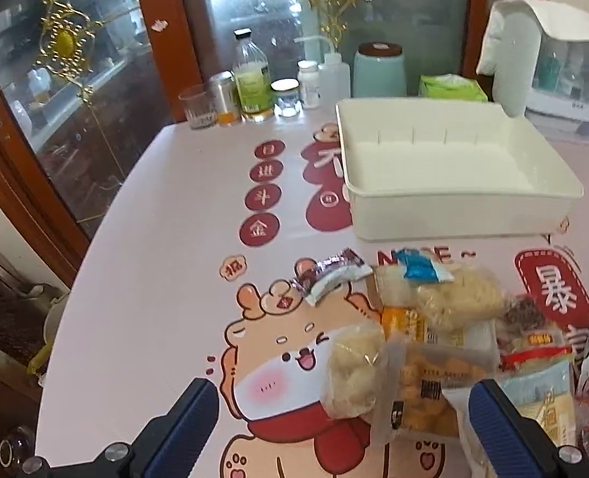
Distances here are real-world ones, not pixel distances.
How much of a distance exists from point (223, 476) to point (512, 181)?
0.557 metres

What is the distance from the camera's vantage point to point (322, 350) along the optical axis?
31.7 centimetres

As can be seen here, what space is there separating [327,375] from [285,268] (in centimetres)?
15.2

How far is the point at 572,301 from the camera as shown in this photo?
298mm

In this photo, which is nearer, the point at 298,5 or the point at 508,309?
the point at 508,309

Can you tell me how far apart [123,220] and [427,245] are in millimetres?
475

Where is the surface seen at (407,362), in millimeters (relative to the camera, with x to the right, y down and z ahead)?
(92, 101, 255)

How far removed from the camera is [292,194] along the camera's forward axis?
48.7 cm

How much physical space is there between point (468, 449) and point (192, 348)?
0.286m

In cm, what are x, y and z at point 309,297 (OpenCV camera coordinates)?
(1.5, 6.0, 34.6)

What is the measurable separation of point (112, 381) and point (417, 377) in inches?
12.99

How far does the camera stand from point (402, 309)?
0.315m

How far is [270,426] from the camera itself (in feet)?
0.894

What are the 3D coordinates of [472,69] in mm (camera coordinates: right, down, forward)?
(382, -406, 625)

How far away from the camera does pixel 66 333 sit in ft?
1.265

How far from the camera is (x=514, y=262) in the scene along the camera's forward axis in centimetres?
35.0

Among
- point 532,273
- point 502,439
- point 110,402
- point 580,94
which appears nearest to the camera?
point 502,439

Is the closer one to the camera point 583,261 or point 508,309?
point 508,309

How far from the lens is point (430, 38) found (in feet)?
2.001

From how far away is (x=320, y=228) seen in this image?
1.414 feet

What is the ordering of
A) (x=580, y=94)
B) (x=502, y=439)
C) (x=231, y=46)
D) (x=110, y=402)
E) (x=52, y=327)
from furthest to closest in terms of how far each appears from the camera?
(x=52, y=327)
(x=231, y=46)
(x=580, y=94)
(x=110, y=402)
(x=502, y=439)

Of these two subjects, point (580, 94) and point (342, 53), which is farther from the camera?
point (342, 53)

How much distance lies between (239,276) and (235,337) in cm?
8.2
